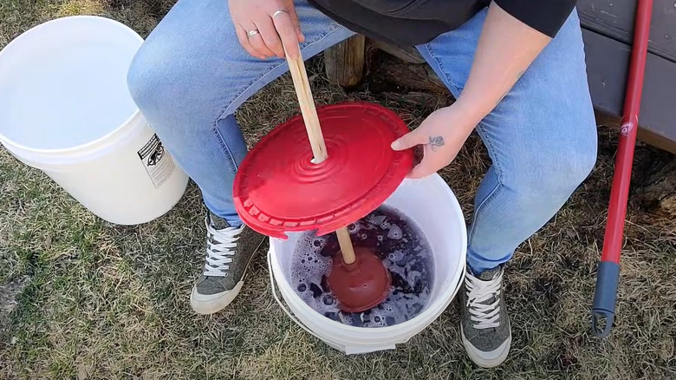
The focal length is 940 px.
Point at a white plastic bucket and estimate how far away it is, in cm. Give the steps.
Position in the image: (446, 263)
Edges: (301, 325), (464, 219)
Size in pixels = sqrt((464 - 301)^2 + (325 - 219)^2) = 194 px
True size: about 31.6 cm
Distance from the camera = focal length * true size / size in pixels = 940 * 31.6 / 194 = 153.1 cm
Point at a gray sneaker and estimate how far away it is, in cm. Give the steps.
Position in the image: (484, 318)
Edges: (482, 273), (488, 367)
Size in pixels = sqrt((488 - 482)^2 + (367 - 273)^2) = 94 px
True size: about 16.7 cm
Distance from the camera = focal length * true size / size in pixels = 940 * 16.7 / 94 = 167.0 cm
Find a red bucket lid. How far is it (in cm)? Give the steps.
Position in the image: (327, 182)
Edges: (237, 210), (406, 132)
Size in pixels = sqrt((406 - 237)^2 + (210 - 132)^2) = 186 px
True size: about 26.9 cm
Distance from the camera = focal length * true size / size in pixels = 940 * 26.9 / 186 = 135.9 cm
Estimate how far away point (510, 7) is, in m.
1.226
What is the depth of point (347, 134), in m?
1.390
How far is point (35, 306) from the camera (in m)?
1.767
